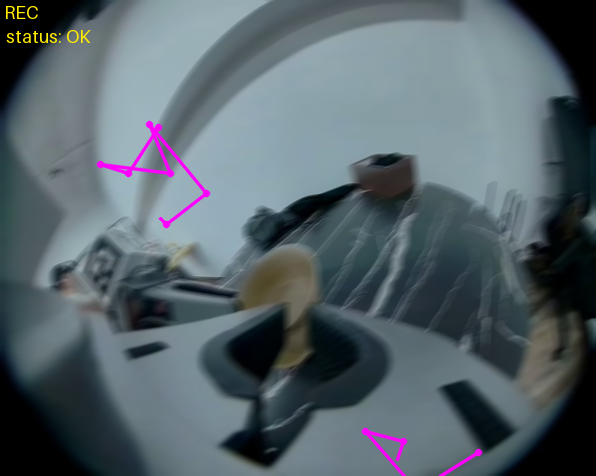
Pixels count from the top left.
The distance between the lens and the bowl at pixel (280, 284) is 17 cm.
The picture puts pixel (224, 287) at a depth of 41 cm.
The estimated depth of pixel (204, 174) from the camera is 75 cm.
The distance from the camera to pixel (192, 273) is 211 cm.
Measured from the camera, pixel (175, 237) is 143 cm away.
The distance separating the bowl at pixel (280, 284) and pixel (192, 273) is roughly 275 cm.
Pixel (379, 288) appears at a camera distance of 21 cm.
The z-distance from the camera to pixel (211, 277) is 186 cm.
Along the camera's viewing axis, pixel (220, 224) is 102 cm out.
